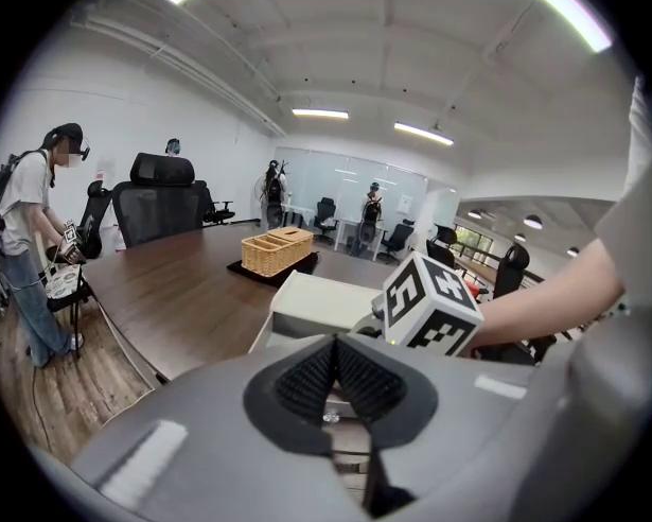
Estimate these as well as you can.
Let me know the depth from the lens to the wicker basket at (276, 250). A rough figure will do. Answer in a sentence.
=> I'd estimate 0.5 m.
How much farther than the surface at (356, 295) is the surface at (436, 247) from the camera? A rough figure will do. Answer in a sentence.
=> Depth difference is 1.0 m.
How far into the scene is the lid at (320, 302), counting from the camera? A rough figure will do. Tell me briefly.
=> 0.3 m or so.
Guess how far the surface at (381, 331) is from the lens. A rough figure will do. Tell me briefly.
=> Close to 0.2 m.
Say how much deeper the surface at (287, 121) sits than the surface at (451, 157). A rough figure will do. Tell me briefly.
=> Close to 0.6 m.
